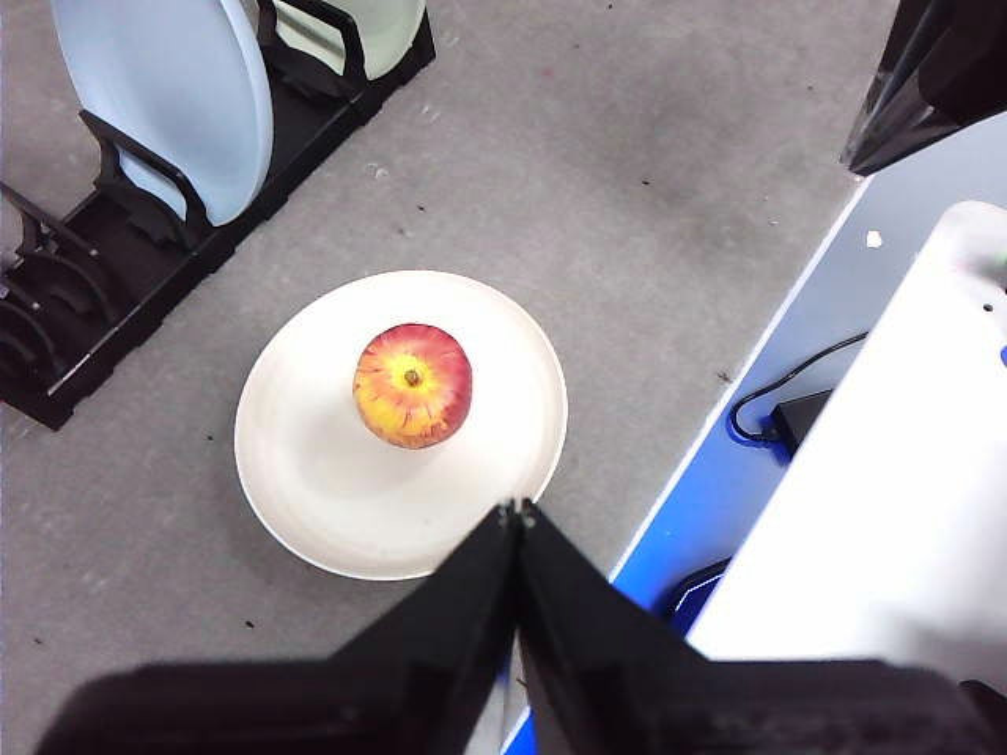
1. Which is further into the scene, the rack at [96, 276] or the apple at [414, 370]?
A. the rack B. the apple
A
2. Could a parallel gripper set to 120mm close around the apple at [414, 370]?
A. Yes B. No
A
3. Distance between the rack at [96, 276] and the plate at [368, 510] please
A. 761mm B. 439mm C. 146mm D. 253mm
D
